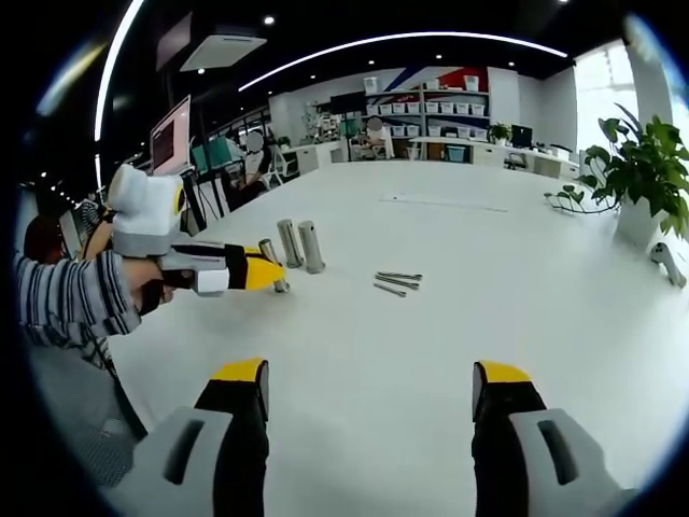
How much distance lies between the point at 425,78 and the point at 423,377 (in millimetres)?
5946

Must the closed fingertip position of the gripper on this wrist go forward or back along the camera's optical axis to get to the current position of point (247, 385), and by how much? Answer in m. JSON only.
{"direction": "back", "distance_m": 0.019}

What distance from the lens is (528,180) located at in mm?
666

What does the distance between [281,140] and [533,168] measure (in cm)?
460.7

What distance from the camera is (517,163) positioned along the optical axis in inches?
119.65

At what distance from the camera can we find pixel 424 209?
0.434 m

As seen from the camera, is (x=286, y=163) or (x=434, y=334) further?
(x=286, y=163)

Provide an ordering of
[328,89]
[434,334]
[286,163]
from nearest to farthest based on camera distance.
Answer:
[434,334] < [286,163] < [328,89]

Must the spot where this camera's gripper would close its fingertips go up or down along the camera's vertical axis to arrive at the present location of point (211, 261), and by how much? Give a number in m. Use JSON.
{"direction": "up", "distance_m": 0.064}

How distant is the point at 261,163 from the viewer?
2.200 m

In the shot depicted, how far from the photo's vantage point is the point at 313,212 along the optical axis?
48.0 centimetres

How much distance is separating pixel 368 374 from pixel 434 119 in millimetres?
5283

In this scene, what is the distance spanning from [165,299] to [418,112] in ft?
17.606

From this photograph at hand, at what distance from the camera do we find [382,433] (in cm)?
12.1

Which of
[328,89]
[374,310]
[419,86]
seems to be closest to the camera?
[374,310]

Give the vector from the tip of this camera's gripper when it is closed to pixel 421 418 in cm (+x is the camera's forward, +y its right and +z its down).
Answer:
(0.1, 4.0, 4.5)

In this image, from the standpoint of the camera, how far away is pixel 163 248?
0.435 feet

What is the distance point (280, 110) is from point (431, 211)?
6.420 m

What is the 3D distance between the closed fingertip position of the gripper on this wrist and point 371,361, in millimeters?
52

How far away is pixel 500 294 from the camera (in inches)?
8.45

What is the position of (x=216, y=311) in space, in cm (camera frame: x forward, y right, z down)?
(23.9, -17.4, 6.0)

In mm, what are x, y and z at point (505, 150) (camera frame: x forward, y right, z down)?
(2084, 1793, -1375)

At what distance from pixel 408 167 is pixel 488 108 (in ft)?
15.452

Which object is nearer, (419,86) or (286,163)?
(286,163)

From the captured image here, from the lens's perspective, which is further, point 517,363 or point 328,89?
point 328,89

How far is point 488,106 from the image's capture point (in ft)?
11.156

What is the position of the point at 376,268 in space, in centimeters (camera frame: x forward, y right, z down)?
(28.2, 2.3, 0.6)
